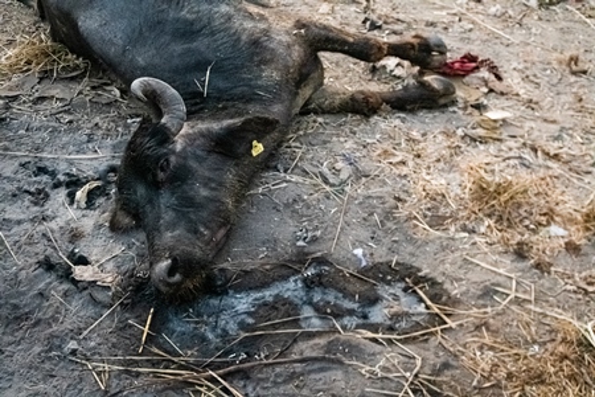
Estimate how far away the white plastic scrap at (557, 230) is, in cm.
452.0
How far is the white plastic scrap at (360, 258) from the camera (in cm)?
445.3
